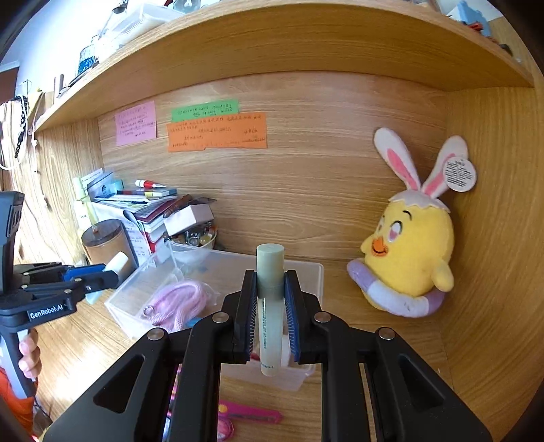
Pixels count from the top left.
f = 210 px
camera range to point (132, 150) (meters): 0.403
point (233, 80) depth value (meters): 0.295
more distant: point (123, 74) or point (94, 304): point (94, 304)
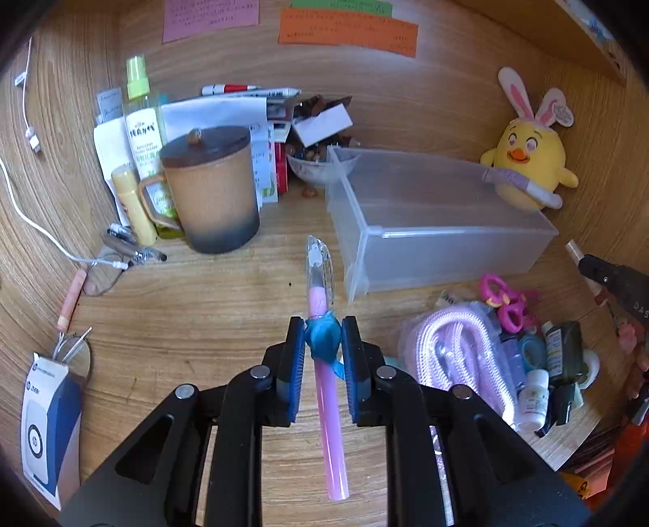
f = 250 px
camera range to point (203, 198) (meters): 0.195
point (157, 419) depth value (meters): 0.048
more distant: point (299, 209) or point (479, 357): point (299, 209)
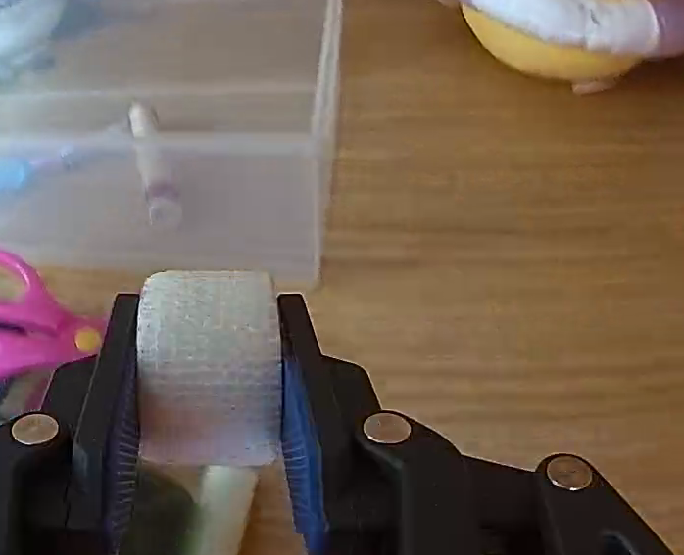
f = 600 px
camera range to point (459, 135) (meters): 0.293
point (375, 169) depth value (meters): 0.280
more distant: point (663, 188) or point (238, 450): point (663, 188)
